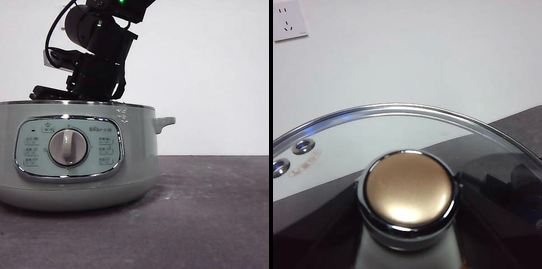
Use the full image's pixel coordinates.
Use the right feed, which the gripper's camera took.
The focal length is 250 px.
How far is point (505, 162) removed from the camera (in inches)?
7.23

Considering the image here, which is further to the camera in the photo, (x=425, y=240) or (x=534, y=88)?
(x=534, y=88)

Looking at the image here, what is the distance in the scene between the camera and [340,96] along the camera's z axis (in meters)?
0.792

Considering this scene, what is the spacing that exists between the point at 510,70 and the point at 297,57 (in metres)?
0.770

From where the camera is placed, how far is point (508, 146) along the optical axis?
192 mm

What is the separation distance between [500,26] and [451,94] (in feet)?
0.937

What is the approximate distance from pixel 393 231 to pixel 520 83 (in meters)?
1.100

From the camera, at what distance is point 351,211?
10.1 cm

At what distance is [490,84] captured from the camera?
0.995m

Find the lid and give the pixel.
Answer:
(392, 135)

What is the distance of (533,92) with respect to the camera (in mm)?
1100

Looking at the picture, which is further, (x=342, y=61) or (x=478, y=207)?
(x=342, y=61)

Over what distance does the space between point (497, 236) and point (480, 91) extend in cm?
97.1

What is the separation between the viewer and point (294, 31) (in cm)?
65.3

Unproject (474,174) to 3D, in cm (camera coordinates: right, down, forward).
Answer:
(4.7, 2.8, 18.0)

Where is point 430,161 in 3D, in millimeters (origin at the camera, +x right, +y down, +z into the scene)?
(10, 11, 109)

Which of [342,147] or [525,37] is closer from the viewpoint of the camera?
[342,147]

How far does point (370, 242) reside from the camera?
0.107 metres
